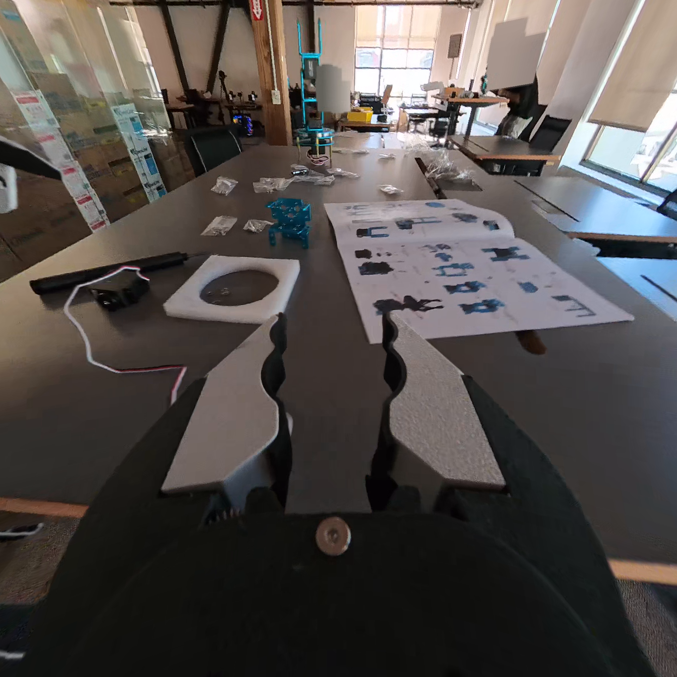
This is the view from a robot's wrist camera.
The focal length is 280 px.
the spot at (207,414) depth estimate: 3.1 in
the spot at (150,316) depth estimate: 11.5 in
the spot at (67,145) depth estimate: 95.5 in
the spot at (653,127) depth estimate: 127.9 in
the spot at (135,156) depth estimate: 124.8 in
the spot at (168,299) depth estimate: 11.3 in
